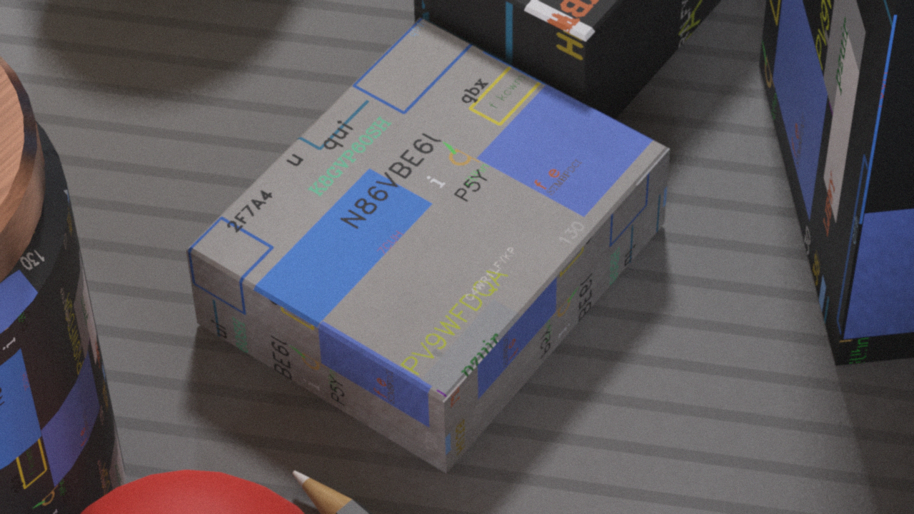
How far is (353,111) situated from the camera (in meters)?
0.59

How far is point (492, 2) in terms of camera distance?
0.60m

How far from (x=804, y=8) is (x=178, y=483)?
0.18m

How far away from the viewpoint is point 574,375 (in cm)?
58.0

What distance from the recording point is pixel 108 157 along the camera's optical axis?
0.62 meters

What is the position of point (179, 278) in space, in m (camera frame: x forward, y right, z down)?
(0.599, -0.063, 0.005)

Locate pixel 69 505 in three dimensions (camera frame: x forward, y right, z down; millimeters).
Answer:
(517, -76, 49)

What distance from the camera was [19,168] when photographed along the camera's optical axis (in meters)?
0.46

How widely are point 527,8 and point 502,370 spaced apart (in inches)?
3.36

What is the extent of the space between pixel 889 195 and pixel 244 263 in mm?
137

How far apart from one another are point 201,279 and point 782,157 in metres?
0.14

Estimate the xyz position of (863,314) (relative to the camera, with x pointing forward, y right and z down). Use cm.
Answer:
(56.6, 8.7, 1.2)

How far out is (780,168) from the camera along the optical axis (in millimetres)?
616

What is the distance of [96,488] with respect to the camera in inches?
20.74

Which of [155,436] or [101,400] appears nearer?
[101,400]

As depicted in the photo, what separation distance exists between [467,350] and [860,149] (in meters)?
0.09

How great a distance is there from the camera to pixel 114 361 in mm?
584

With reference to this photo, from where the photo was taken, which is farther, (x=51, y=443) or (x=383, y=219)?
(x=383, y=219)

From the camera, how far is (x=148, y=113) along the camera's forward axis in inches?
24.78
